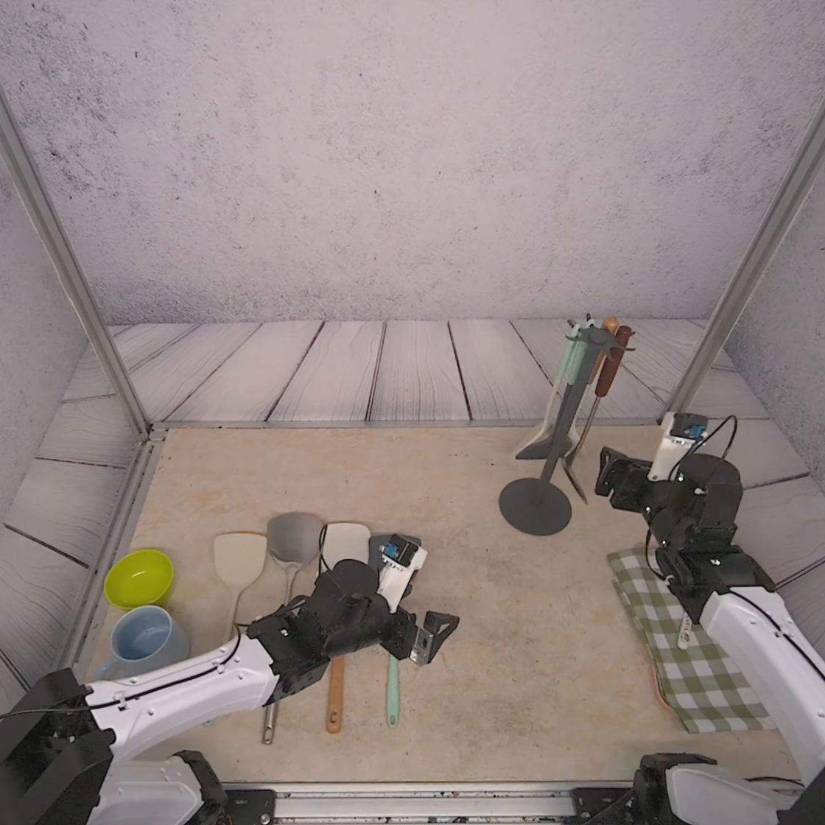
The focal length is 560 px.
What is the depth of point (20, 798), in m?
0.42
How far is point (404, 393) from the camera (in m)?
1.21
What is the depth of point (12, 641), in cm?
83.4
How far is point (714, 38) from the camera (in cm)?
74.8
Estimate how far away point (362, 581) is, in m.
0.63
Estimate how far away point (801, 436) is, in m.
0.89
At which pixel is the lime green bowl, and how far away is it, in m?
(139, 577), 0.978 m
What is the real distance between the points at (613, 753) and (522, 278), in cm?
79.2
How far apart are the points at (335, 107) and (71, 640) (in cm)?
96.3
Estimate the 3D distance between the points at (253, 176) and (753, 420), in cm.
95.7
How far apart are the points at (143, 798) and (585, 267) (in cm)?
101.6
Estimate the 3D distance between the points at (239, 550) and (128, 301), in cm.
51.2
